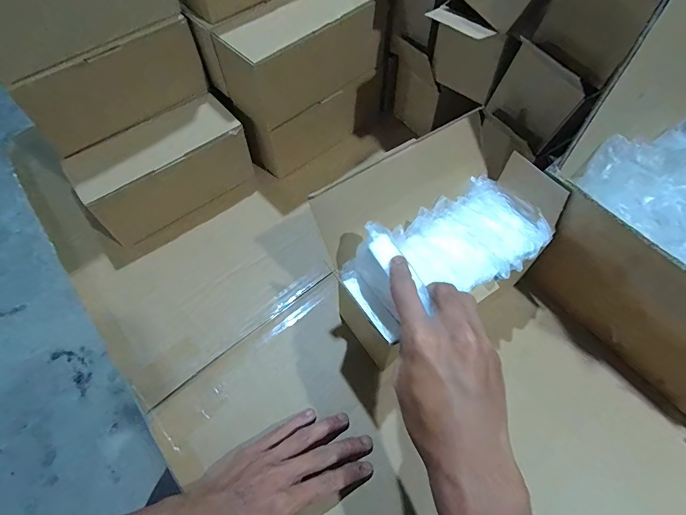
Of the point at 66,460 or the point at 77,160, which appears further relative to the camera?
the point at 66,460

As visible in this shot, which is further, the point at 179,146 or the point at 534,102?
the point at 179,146

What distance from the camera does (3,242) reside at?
1379mm

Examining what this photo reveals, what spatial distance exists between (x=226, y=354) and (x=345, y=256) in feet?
0.619

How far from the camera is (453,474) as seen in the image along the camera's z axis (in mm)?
229

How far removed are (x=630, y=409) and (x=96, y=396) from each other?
126.4 cm

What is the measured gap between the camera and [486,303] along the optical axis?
1.527ft

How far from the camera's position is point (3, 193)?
1462 mm

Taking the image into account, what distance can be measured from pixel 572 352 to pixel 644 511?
0.149 m

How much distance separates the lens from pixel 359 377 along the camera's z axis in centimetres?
42.8

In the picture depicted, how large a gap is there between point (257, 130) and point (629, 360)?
517 mm

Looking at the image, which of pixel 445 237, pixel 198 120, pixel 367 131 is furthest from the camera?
pixel 367 131

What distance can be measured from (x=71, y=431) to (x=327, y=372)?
1048 millimetres

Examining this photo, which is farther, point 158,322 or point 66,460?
point 66,460

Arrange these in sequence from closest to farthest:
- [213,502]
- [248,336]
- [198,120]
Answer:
[213,502]
[248,336]
[198,120]

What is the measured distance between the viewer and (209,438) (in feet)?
1.307

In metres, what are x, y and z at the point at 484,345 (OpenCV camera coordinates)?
(0.094, 0.059, 0.258)

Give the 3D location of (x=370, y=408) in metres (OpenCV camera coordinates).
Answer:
(0.030, 0.163, 0.414)

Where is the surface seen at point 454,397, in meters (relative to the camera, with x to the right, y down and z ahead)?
(0.069, 0.087, 0.240)

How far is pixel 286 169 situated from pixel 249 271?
0.575 ft

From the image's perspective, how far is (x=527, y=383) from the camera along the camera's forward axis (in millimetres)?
421

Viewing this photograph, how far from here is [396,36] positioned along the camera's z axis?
0.542 metres

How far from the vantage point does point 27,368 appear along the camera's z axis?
1.140 m
